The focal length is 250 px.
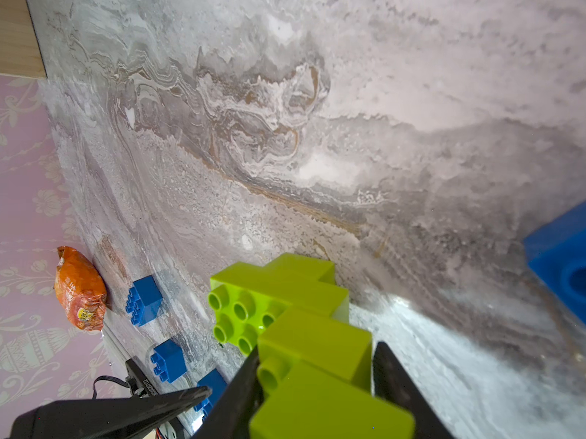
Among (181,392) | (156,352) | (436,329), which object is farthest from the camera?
(156,352)

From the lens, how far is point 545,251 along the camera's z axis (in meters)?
0.06

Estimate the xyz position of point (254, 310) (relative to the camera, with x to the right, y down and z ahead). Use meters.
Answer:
(-0.016, 0.036, 0.111)

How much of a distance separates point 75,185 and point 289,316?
1.768 feet

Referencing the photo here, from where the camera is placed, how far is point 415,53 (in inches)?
3.20

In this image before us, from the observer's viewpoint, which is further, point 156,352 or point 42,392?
point 42,392

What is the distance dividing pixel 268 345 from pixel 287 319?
1.0cm

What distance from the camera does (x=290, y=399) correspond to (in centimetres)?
6.5

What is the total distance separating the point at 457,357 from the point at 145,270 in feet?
1.13

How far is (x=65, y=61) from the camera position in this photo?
0.34m

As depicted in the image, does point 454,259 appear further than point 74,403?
No

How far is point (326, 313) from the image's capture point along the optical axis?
92mm

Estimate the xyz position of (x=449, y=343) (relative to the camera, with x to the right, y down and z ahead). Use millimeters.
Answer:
(64, 47, 97)

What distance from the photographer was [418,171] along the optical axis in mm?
90

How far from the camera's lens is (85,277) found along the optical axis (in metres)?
0.49

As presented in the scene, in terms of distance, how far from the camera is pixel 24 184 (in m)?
0.53

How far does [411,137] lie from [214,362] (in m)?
0.27

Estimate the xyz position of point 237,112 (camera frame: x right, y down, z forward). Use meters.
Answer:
(-0.032, -0.059, 0.149)

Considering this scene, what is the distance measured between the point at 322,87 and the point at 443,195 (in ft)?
0.22

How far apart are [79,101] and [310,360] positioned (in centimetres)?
42.8

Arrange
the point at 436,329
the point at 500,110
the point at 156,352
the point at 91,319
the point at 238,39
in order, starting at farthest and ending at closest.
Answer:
the point at 91,319, the point at 156,352, the point at 238,39, the point at 436,329, the point at 500,110

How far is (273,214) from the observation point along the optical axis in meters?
0.15

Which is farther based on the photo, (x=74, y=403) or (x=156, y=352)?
(x=156, y=352)
